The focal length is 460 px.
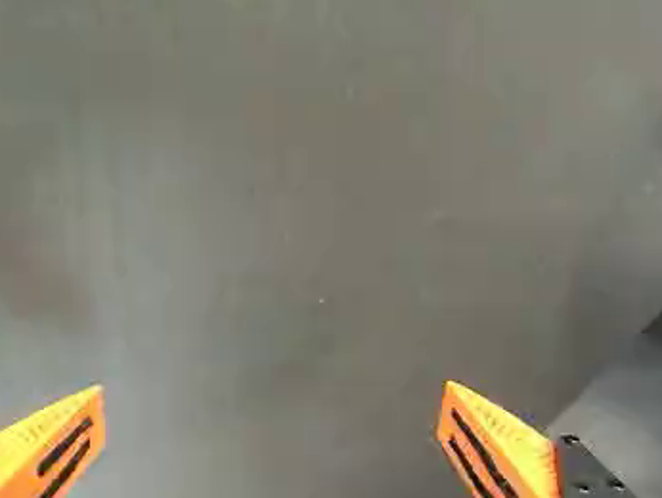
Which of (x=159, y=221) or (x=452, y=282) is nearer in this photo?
(x=159, y=221)

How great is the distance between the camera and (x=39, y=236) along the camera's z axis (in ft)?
0.48

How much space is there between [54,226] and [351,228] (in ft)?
0.39

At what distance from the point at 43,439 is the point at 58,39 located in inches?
4.70

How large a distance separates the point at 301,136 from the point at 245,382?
0.403 ft

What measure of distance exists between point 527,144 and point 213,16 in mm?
147

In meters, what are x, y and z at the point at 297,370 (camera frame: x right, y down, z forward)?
(-0.017, 0.063, 0.233)

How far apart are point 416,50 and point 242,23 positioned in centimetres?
6.5

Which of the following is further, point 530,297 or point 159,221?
point 530,297

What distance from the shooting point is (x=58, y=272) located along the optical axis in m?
0.16

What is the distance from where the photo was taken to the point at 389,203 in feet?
0.68

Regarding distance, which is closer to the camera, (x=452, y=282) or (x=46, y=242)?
(x=46, y=242)

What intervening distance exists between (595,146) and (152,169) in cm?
20.4

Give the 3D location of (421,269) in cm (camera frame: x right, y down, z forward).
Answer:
(4.3, 1.1, 23.3)

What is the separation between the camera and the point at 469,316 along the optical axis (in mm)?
266

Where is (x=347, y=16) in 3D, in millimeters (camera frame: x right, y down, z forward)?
(4, -76, 159)

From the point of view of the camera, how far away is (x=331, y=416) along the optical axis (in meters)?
0.26

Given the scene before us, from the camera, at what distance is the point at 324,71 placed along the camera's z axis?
165 millimetres

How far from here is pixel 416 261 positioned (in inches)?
9.02

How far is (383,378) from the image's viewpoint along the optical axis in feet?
0.87

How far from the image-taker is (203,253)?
17.8 centimetres
